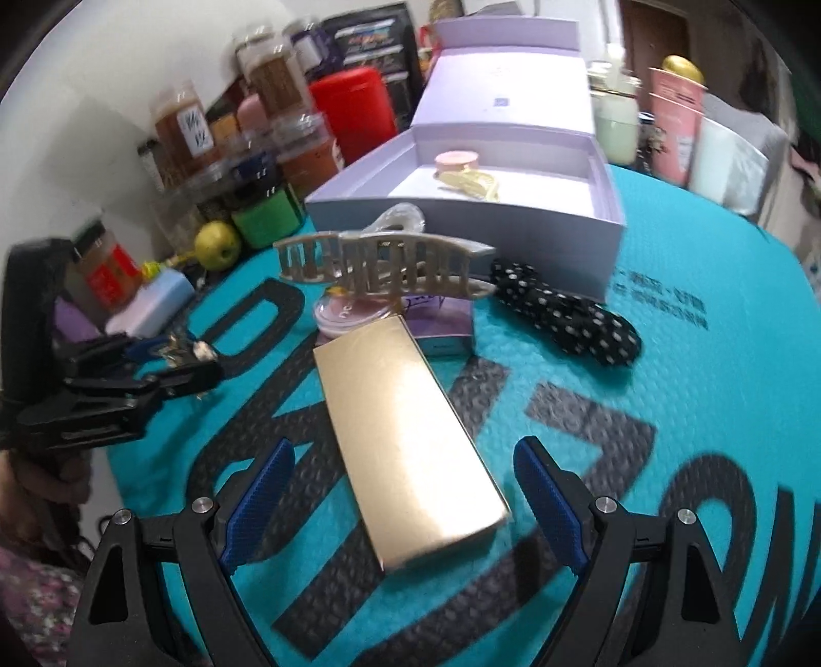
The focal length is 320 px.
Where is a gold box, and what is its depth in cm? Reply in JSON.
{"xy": [426, 492], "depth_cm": 9.4}
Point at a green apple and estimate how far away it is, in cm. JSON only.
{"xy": [218, 244], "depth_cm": 27.1}
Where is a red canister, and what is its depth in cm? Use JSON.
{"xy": [352, 98], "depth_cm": 27.9}
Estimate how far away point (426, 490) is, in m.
0.10
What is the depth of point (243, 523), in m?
0.07
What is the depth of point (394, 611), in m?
0.10
